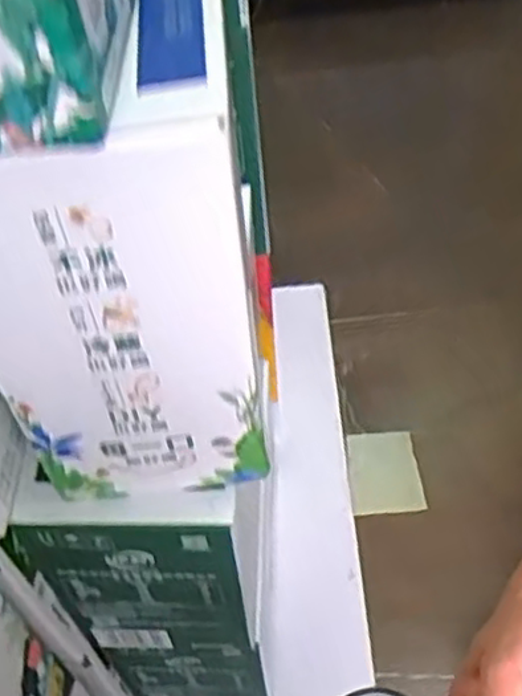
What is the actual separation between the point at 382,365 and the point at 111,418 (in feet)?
2.858

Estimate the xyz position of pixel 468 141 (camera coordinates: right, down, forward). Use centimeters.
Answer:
(38.9, -38.6, 161.7)

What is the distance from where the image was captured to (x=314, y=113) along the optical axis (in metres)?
1.589

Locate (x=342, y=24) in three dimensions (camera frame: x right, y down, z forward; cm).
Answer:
(14.5, -57.6, 155.5)

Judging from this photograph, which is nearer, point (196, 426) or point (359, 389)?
point (196, 426)

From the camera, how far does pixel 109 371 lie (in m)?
0.378

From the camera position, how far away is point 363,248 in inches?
70.50

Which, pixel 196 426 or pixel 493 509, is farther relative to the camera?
pixel 493 509

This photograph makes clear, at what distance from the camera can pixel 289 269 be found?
1.767m

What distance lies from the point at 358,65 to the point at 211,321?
1349 millimetres

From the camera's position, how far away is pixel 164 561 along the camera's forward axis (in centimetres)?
49.3

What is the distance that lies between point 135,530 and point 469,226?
1236mm

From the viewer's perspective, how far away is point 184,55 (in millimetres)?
311

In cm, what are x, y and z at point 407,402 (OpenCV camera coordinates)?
(21.6, 8.1, 123.5)

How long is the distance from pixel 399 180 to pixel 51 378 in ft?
4.263

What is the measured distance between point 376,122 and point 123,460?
1.305 m

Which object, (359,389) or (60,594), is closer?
(60,594)

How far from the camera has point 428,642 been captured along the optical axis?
0.909m

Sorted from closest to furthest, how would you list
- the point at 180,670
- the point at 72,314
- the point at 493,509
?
the point at 72,314 < the point at 180,670 < the point at 493,509

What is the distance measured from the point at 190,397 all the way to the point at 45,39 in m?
0.191

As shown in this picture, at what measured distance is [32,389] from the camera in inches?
15.11

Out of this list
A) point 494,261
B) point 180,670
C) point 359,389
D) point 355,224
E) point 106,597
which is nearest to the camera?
point 106,597

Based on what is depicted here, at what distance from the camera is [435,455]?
1.072 meters
